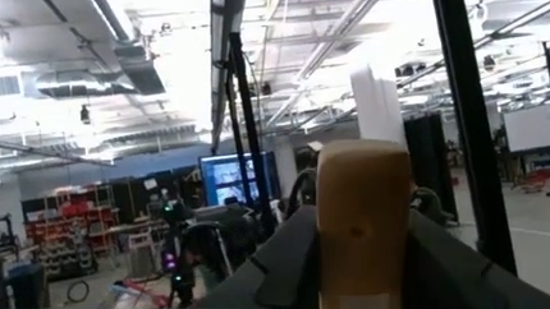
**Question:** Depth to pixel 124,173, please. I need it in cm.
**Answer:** 540.7 cm

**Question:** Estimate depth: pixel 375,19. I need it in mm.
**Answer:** 4691 mm

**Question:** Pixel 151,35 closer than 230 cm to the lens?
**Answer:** no

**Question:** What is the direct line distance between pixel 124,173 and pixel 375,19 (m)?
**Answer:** 3.584 m

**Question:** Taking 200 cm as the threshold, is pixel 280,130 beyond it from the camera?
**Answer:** yes

